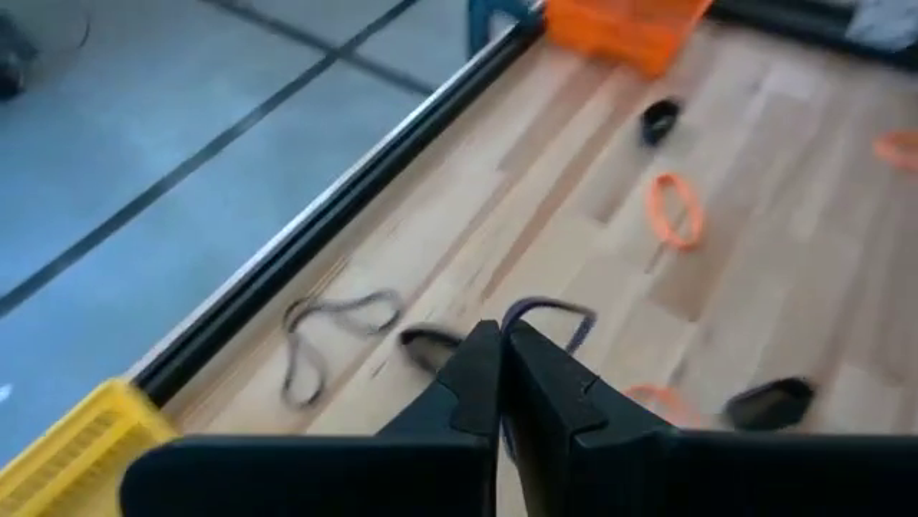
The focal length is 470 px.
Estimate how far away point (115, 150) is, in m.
1.807
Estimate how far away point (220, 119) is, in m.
1.866
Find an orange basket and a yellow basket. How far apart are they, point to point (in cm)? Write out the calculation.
Orange basket: pixel (636, 30), depth ≈ 44.8 cm
Yellow basket: pixel (62, 478), depth ≈ 27.3 cm
Difference across the image ≈ 53.8 cm
Depth difference = 44.8 - 27.3 = 17.5 cm
Total distance = √(difference across the image² + depth difference²) = √(53.8² + 17.5²) = 56.6 cm
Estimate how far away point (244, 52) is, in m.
2.121
